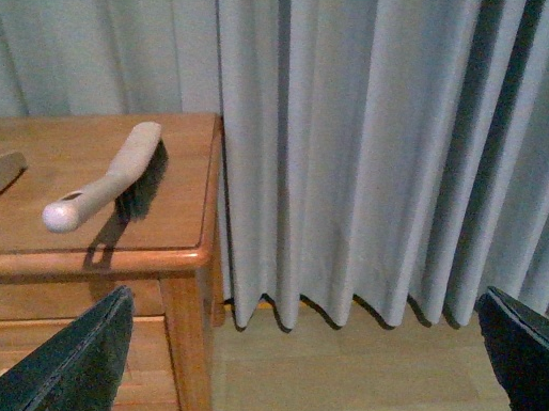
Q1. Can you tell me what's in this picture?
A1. A long pale object with a rounded end rests on a brown wooden desk or cabinet in front of a pleated grey curtain, with the dark tips of a gripper at the lower edges.

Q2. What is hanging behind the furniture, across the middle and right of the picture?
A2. A grey curtain

Q3. What's the distance from my viewpoint to the surface at column 548, row 173? Use millimetres.
A3. 784 mm

Q4. So is the surface at column 446, row 142 further from the camera than 400 mm, would you say?
A4. yes

Q5. Looking at this photo, what's the depth of the hand brush located at column 103, row 187? Use millimetres.
A5. 346 mm

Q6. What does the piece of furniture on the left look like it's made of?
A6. It seems to be made of brown wood.

Q7. From this vantage point, how far off is the surface at column 49, row 327? Use millimetres.
A7. 445 mm

